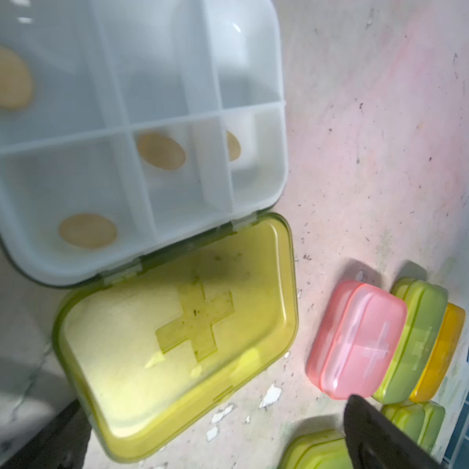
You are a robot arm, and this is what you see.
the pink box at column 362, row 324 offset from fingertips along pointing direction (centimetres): 6
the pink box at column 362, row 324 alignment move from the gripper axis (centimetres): right 9, down 2
